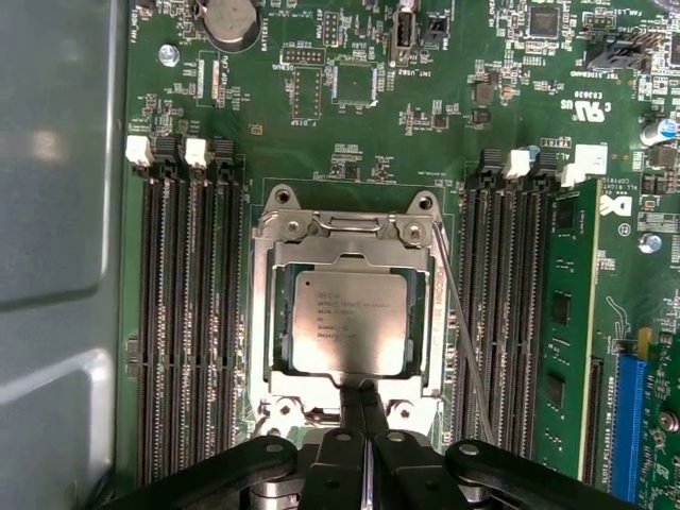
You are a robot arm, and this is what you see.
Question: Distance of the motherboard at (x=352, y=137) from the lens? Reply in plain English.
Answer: The motherboard at (x=352, y=137) lies at roughly 6.6 in from the camera.

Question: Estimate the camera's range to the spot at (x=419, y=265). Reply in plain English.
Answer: The spot at (x=419, y=265) lies at roughly 6.4 in from the camera.

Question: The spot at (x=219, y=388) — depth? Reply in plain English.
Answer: The spot at (x=219, y=388) sits 6.6 in from the camera.

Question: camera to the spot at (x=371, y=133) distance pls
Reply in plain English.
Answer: The range from the camera to the spot at (x=371, y=133) is 6.6 in.

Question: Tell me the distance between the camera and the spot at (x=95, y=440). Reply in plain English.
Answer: In camera coordinates, the spot at (x=95, y=440) has a depth of 6.5 in.

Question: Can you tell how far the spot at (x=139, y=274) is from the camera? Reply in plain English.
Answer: The spot at (x=139, y=274) sits 6.5 in from the camera.

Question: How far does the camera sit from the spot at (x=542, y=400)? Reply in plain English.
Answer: The depth at the spot at (x=542, y=400) is 6.5 in.

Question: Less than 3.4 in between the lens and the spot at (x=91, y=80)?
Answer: nope

